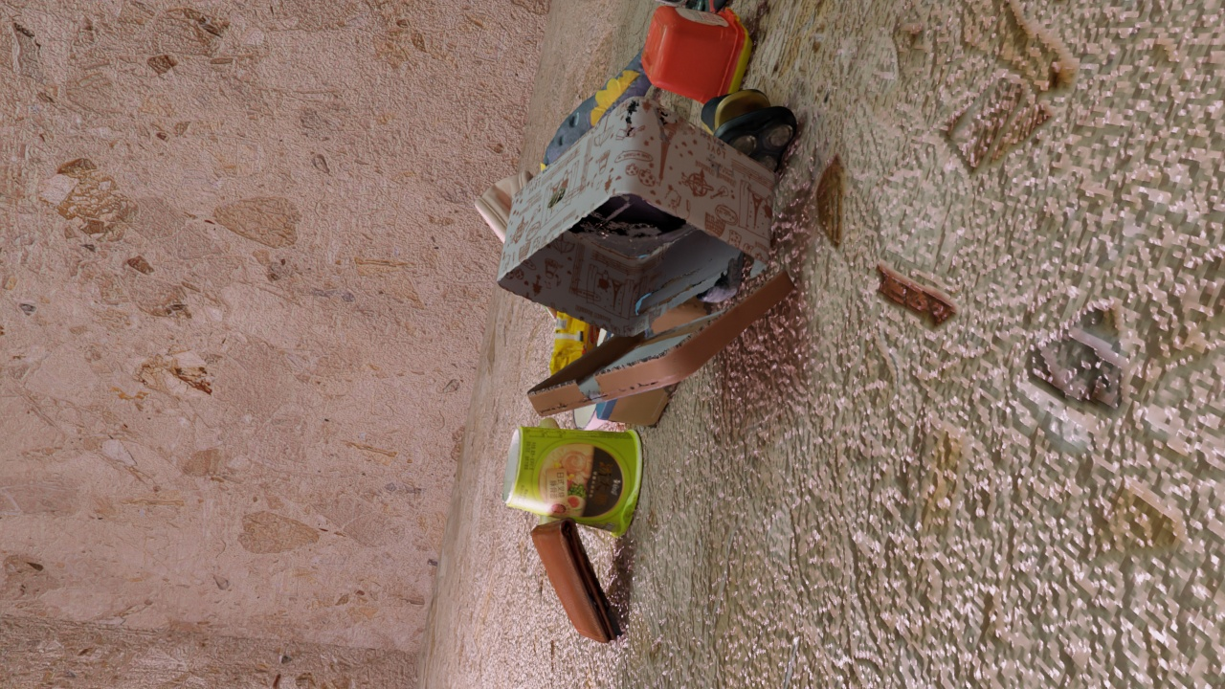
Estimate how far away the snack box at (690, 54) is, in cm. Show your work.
Edge pixels: (641, 54), (750, 54)
Real size parallel to the image plane ≈ 9.7 cm
Apparent size = 750 - 641 = 109 px
Focal length ≈ 880 px
Depth = focal length · real size / apparent size = 880 · 9.7 / 109 = 78.3 cm
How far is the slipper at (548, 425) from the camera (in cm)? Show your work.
Edge pixels: (547, 417), (548, 522)
Real size parallel to the image plane ≈ 13.8 cm
Apparent size = √((548 - 547)² + (522 - 417)²) = 105 px
Depth = focal length · real size / apparent size = 880 · 13.8 / 105 = 115.7 cm
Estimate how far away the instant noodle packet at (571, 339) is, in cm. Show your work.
Edge pixels: (555, 311), (555, 373)
Real size parallel to the image plane ≈ 6.3 cm
Apparent size = 373 - 311 = 62 px
Depth = focal length · real size / apparent size = 880 · 6.3 / 62 = 89.4 cm
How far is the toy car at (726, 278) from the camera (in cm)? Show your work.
Edge pixels: (744, 253), (699, 300)
Real size parallel to the image plane ≈ 5.1 cm
Apparent size = √((744 - 699)² + (300 - 253)²) = 65 px
Depth = focal length · real size / apparent size = 880 · 5.1 / 65 = 69.0 cm
